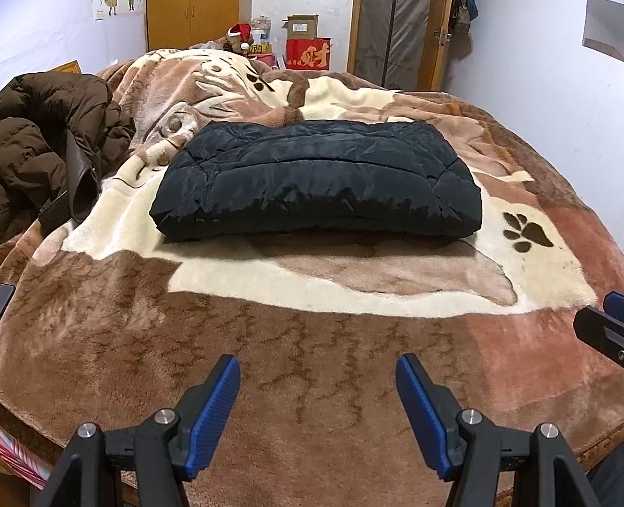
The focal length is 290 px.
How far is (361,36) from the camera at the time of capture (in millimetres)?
2342

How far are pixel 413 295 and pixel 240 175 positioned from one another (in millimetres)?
280

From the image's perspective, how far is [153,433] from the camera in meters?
0.062

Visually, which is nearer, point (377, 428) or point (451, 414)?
point (451, 414)

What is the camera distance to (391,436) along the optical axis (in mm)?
221

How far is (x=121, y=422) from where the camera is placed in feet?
0.644

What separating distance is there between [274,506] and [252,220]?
0.327 metres

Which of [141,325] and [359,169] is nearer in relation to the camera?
[141,325]

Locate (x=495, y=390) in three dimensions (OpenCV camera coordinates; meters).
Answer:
(0.204, 0.146, 0.246)

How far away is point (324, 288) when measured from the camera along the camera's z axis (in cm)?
36.2

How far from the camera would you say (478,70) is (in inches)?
69.31

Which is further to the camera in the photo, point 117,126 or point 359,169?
point 117,126

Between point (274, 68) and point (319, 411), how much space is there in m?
2.701

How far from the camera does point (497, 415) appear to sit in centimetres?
22.1

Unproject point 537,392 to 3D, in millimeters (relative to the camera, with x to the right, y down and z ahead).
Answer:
(271, 158, 235)

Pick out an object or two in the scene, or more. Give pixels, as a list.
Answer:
- door (396,26)
- wooden wardrobe (193,3)

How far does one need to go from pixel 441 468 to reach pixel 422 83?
3249 mm

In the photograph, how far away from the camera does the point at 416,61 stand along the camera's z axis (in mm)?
2545
